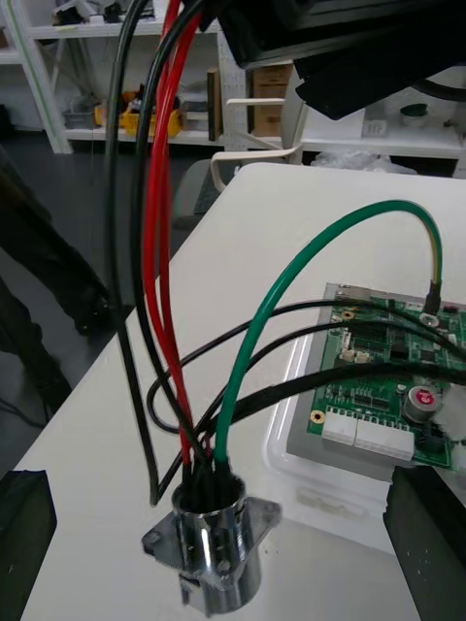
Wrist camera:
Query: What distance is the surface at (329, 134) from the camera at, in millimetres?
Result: 2425 mm
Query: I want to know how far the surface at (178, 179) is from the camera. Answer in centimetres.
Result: 252.1 cm
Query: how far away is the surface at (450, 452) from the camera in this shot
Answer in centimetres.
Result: 21.6 cm
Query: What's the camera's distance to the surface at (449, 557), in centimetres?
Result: 7.9 cm
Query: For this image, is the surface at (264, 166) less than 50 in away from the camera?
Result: yes
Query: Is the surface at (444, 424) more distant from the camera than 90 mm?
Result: yes
